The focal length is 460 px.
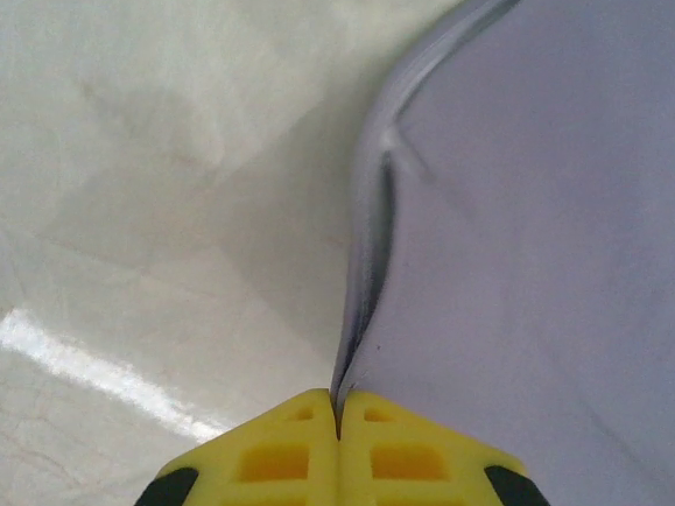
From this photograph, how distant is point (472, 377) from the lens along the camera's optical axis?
0.245 m

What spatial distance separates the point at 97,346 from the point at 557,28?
0.254 meters

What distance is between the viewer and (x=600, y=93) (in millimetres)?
231

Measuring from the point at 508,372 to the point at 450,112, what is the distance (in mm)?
141

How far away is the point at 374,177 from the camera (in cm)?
21.0

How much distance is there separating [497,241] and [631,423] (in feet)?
0.506

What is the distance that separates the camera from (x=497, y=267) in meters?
0.233

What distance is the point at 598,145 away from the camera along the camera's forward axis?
0.777ft

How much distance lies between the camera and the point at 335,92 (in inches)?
7.67

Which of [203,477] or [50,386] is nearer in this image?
[203,477]

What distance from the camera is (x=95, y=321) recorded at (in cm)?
18.2

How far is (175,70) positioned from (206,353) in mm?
118

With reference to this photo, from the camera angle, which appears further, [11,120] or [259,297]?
[259,297]

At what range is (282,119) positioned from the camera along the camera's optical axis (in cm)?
19.0

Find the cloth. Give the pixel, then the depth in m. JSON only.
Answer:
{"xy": [552, 197], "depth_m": 0.236}

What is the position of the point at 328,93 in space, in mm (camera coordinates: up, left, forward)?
(68, 4, 194)

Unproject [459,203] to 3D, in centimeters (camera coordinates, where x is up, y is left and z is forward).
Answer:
(2.4, -5.9, 22.1)
